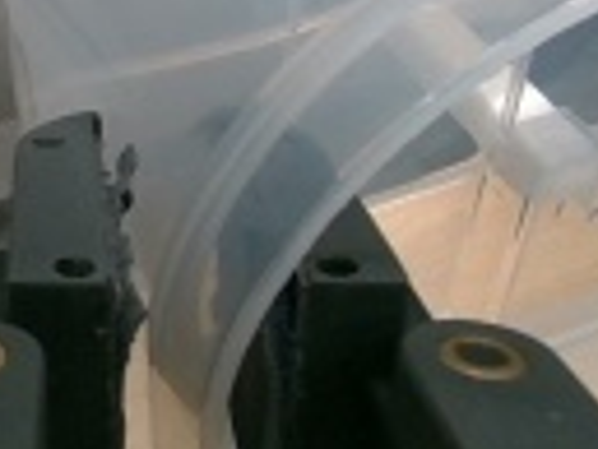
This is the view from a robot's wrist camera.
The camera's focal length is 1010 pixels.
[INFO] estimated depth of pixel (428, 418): 7.3 cm
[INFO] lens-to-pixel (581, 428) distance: 7.2 cm
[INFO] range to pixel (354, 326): 8.4 cm
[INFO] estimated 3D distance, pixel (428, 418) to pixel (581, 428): 0.9 cm
